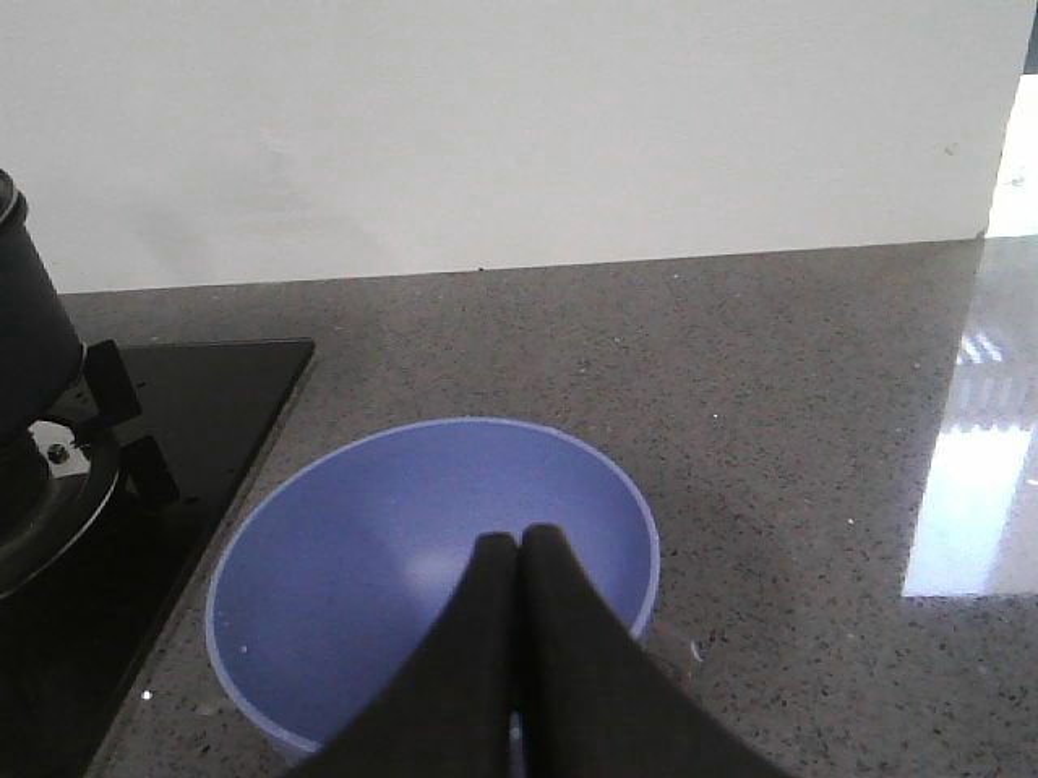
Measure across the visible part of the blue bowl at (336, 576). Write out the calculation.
Physical size ≈ 14.8 cm
Edge pixels: (208, 643), (637, 488)
Apparent size = √((637 - 208)² + (643 - 488)²) = 456 px
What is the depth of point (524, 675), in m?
0.093
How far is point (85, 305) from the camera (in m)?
0.624
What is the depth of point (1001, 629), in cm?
30.6
